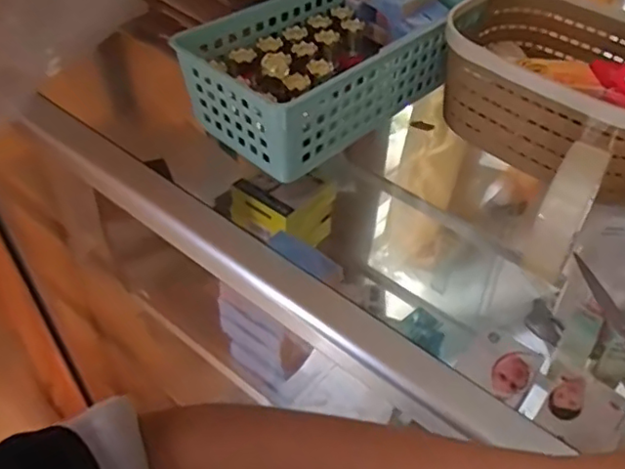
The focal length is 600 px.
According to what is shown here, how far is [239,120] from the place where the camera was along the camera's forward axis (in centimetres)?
48.1

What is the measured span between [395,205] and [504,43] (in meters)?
1.339

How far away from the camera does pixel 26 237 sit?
94.9cm

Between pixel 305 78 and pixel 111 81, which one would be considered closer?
pixel 305 78

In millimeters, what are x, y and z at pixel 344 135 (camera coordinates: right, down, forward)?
(28, -85, 510)

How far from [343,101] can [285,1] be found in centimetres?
13.3

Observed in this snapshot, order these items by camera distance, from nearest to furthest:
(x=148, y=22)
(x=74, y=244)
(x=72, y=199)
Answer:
(x=148, y=22), (x=74, y=244), (x=72, y=199)

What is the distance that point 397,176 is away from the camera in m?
1.520

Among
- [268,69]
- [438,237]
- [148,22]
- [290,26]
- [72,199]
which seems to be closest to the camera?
[268,69]

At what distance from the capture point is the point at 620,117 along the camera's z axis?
15.81 inches

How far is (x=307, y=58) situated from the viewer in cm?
52.3

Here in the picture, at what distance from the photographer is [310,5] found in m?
0.564

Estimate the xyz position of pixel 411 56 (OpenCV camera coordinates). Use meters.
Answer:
(0.087, -0.157, 0.510)

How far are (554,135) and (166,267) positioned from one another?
0.428 meters

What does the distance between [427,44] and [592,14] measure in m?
0.161

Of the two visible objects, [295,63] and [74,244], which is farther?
[74,244]

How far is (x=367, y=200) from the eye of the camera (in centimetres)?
109.5

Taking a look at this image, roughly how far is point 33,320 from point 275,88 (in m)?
0.511

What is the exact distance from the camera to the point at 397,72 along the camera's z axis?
0.512 meters

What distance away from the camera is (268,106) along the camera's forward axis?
0.435 metres

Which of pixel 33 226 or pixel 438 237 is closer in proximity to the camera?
pixel 33 226

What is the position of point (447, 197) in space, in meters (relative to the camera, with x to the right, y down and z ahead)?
(0.352, -0.095, 1.523)

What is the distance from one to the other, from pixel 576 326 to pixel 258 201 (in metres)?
0.369
